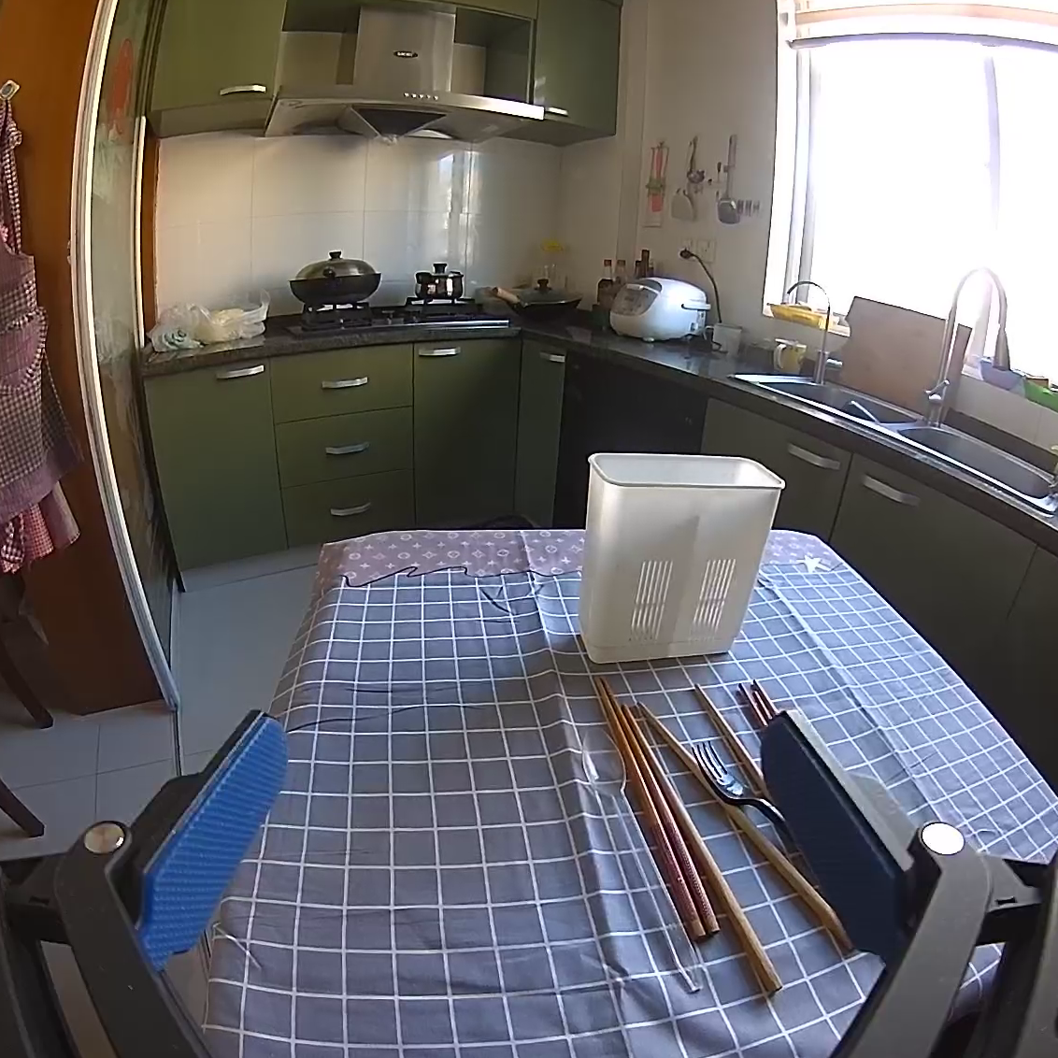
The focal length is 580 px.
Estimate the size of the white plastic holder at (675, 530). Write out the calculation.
Real size ≈ 16.4 cm
Edges: (674, 656), (688, 455)
Apparent size = √((688 - 674)² + (656 - 455)²) = 201 px
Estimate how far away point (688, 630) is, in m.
0.450
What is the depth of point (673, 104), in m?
1.627
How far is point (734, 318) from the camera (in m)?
1.742
